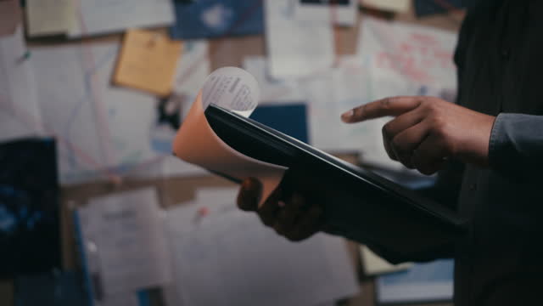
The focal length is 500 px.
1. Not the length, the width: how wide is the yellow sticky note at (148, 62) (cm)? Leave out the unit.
11.5
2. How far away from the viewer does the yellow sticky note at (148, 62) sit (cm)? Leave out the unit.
81.7
